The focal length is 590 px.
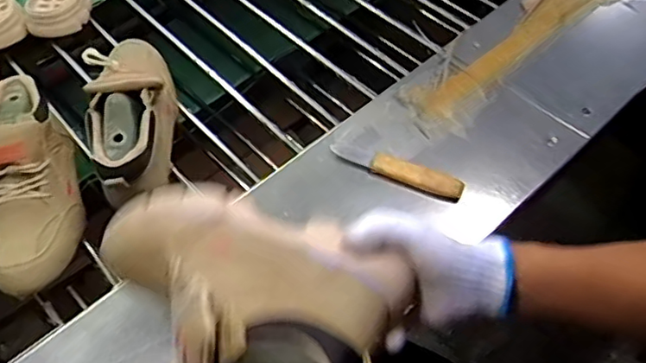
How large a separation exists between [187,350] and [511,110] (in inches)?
20.31

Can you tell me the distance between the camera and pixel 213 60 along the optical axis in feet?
4.458

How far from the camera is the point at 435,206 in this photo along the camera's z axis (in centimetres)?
68.1

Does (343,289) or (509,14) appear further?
(509,14)

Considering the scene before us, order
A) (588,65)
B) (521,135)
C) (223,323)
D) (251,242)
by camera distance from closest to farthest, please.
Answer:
(223,323)
(251,242)
(521,135)
(588,65)

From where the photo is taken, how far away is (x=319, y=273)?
46.0 cm

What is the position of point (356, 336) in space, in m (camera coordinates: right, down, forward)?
(0.024, 0.113, 0.429)

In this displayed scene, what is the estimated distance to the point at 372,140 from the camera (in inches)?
28.84

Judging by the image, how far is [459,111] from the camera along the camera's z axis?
2.474ft

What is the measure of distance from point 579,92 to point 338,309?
51.5 centimetres

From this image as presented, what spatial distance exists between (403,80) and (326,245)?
39.1 centimetres

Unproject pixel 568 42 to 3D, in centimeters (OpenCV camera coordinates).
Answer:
(34.8, -19.6, 83.4)

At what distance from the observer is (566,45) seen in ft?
2.730

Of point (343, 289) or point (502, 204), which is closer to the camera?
point (343, 289)

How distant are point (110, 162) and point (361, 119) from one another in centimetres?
30.7

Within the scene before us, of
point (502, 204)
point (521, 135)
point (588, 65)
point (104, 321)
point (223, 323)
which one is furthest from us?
point (588, 65)

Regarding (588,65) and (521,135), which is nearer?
(521,135)

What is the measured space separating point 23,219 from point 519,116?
1.986ft

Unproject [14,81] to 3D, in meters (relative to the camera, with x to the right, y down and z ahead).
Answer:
(-0.382, -0.123, 0.728)

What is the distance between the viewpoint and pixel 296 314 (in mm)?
430

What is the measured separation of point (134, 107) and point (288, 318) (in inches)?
14.36

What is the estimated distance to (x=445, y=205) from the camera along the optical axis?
26.73 inches

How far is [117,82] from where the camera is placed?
0.685 metres
